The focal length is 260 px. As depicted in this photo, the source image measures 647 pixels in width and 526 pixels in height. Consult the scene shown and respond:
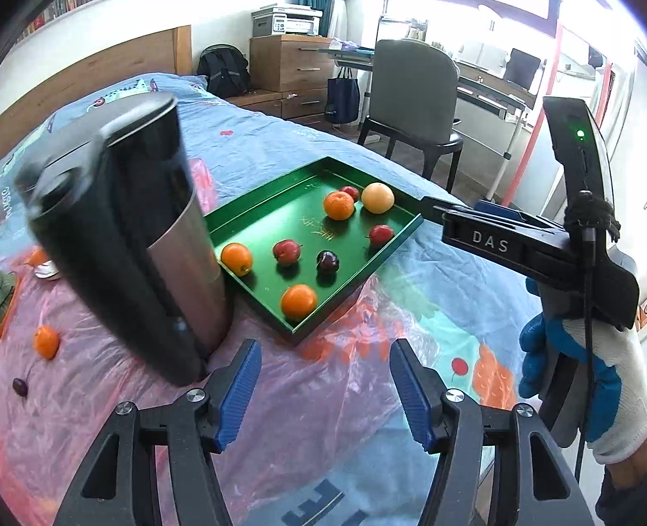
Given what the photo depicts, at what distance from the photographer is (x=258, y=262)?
1.061 feet

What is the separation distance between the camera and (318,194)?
1.415 feet

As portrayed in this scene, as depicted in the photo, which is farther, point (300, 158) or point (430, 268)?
point (300, 158)

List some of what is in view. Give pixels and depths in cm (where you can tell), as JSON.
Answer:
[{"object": "dark plum", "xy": [327, 261], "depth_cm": 30.4}, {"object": "tall steel-and-black jug", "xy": [123, 237]}]

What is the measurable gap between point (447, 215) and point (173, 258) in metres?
0.174

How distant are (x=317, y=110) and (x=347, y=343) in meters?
1.886

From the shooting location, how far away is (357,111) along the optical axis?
160.7 centimetres

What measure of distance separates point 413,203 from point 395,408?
313mm

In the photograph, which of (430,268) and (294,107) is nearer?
(430,268)

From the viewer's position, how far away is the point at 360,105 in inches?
65.73

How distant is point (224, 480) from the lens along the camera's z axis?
15.0 cm

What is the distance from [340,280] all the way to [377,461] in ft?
0.672

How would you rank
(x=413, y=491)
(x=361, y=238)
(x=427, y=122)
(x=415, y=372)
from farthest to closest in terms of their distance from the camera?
1. (x=427, y=122)
2. (x=361, y=238)
3. (x=413, y=491)
4. (x=415, y=372)

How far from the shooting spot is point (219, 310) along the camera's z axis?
24.0 centimetres

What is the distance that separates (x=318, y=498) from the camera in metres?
0.152

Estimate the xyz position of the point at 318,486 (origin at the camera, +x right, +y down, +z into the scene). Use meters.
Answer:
(-0.004, 0.188, 0.160)

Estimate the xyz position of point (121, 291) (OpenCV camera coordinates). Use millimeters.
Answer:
(-78, 10, 77)

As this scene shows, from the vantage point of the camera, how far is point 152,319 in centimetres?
9.8
